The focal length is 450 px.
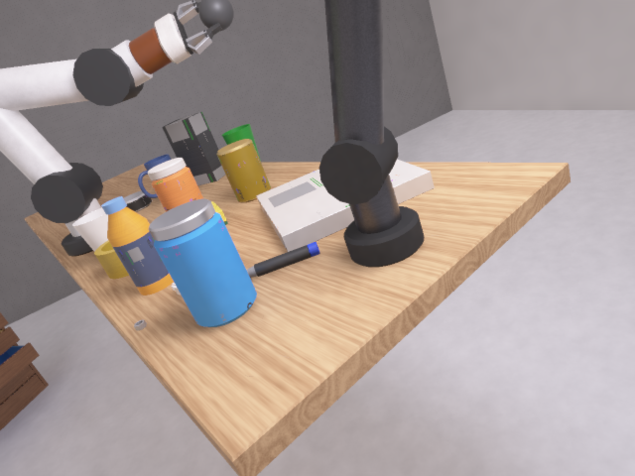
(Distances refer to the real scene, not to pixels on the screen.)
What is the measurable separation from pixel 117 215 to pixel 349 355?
40.2 centimetres

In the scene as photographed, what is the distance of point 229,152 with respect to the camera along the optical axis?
2.801 feet

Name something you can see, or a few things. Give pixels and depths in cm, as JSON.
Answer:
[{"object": "jar", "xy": [203, 263], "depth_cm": 46.9}, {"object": "ball", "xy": [216, 13], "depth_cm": 85.4}, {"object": "can", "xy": [243, 170], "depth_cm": 86.9}, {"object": "box", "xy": [195, 147], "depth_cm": 113.3}]

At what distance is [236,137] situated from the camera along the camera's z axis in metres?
1.077

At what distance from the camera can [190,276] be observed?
47.3 cm

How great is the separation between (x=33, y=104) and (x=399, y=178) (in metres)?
0.743

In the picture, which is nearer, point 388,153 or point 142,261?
point 388,153

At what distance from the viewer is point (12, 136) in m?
0.894

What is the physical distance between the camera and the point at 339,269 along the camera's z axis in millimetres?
530

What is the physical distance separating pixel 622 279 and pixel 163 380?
69.24 inches

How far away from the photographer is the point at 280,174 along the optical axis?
1014 mm

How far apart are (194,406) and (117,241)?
31.1 cm

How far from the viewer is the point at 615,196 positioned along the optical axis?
216.6 cm

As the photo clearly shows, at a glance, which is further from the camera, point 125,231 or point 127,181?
point 127,181

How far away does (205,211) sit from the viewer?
18.47 inches

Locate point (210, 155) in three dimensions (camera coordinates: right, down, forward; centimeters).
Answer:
(-27.3, -21.2, 115.6)

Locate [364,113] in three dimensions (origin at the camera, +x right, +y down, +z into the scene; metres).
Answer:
(0.046, -0.121, 0.441)

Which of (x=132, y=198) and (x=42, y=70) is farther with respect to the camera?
(x=132, y=198)
